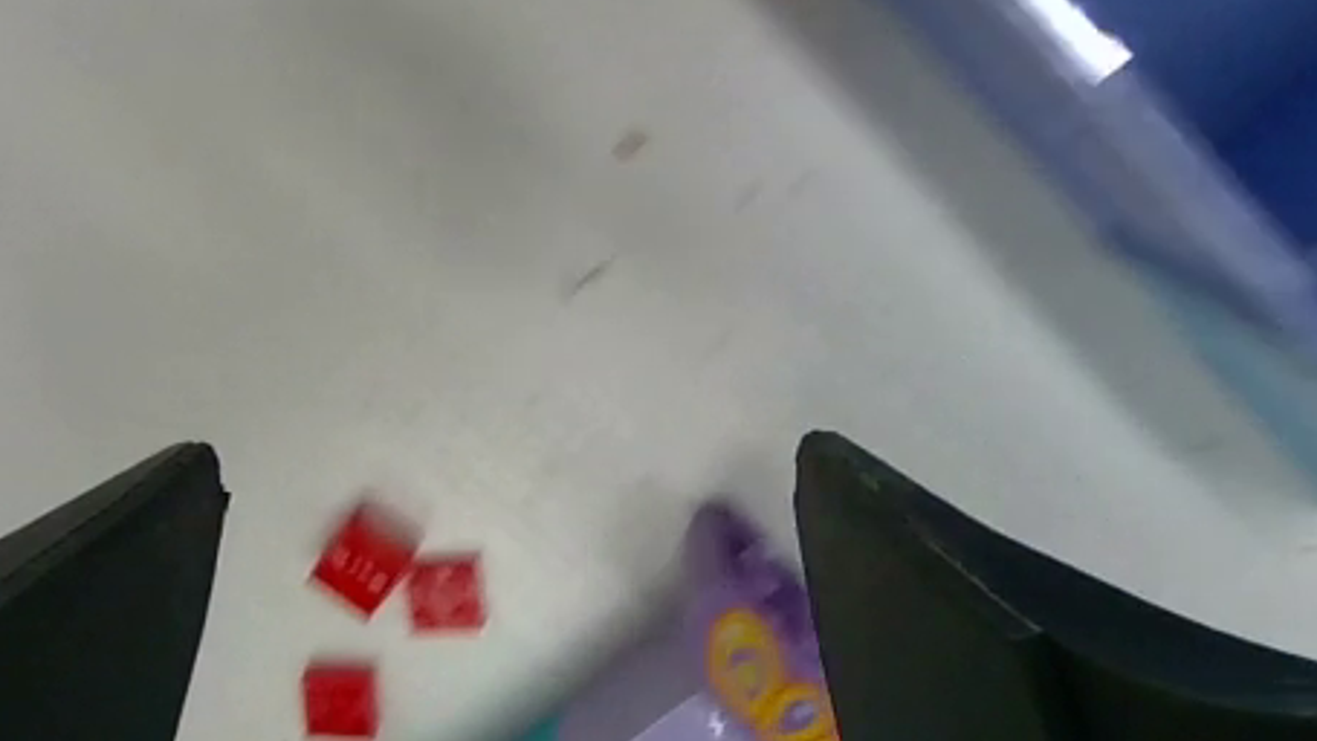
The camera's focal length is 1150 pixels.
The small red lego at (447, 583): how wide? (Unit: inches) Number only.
0.6
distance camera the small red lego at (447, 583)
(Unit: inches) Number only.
9.6
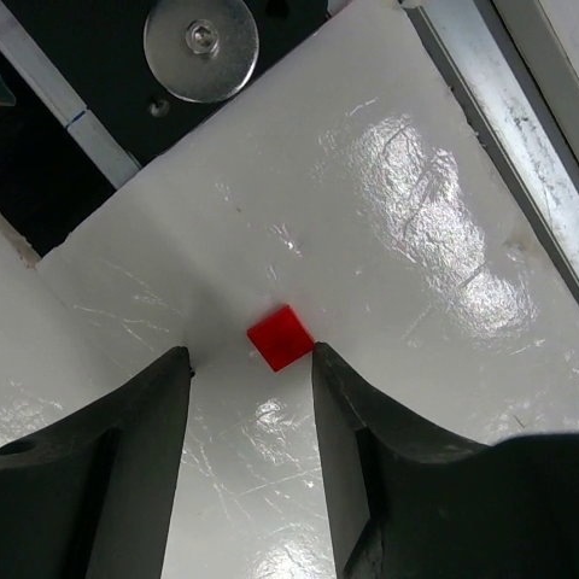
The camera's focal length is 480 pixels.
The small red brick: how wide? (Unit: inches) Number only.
0.6
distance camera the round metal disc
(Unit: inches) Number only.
4.9
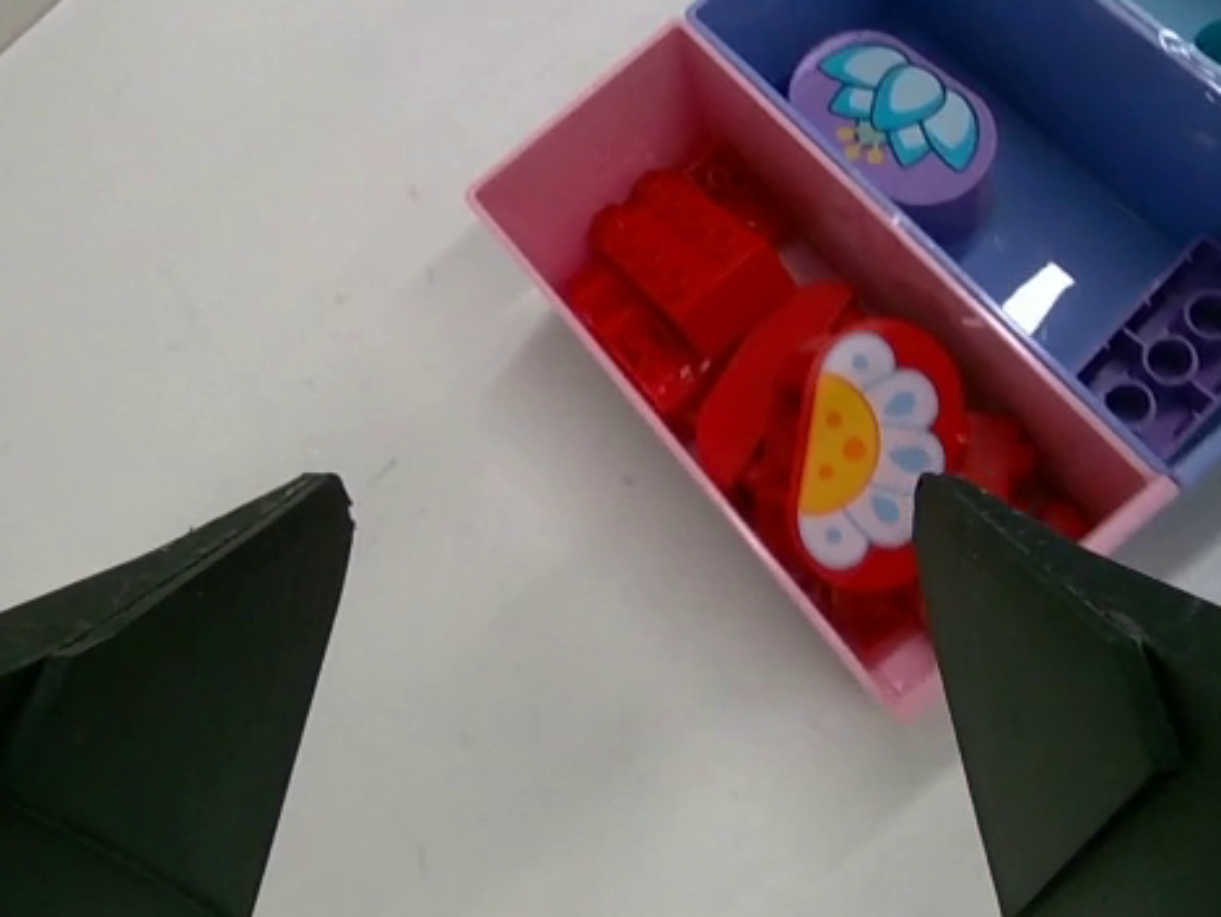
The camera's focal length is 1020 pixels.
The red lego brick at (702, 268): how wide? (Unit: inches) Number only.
1.3
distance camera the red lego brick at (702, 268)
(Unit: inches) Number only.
10.5
